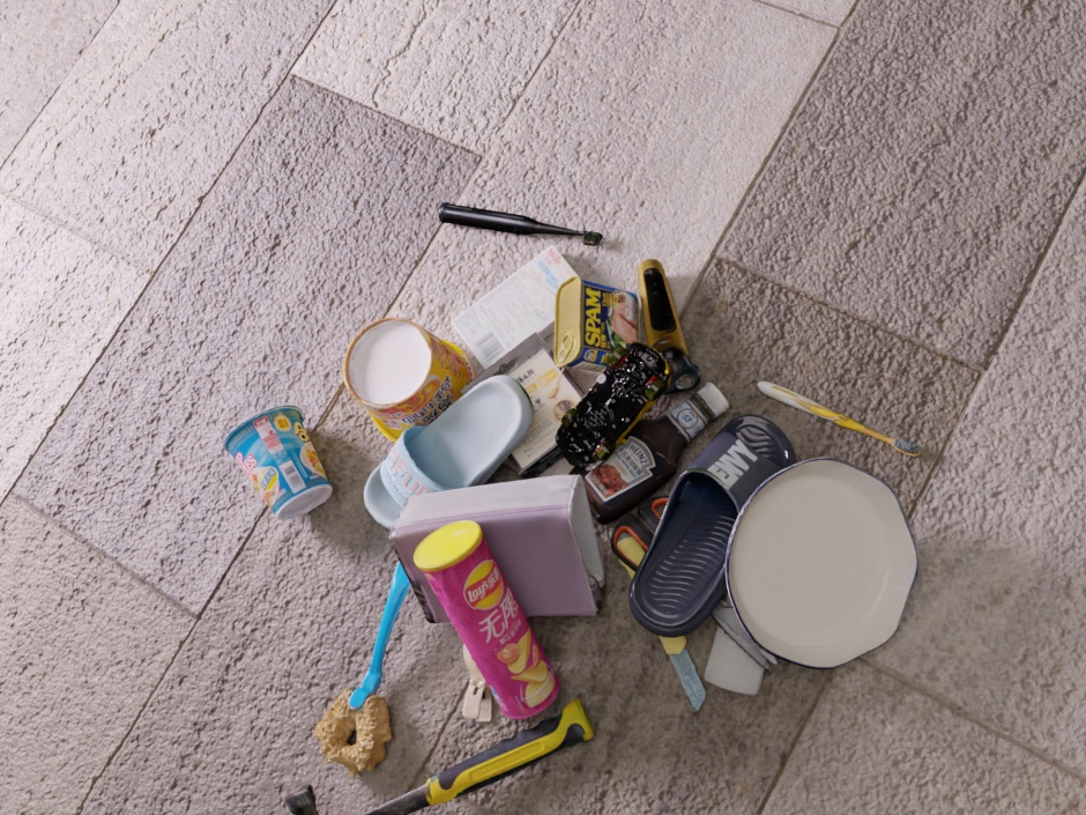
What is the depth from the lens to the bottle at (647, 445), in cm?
117.4
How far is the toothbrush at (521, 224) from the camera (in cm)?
130.1
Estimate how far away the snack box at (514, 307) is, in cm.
126.6
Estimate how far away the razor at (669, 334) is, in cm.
120.7
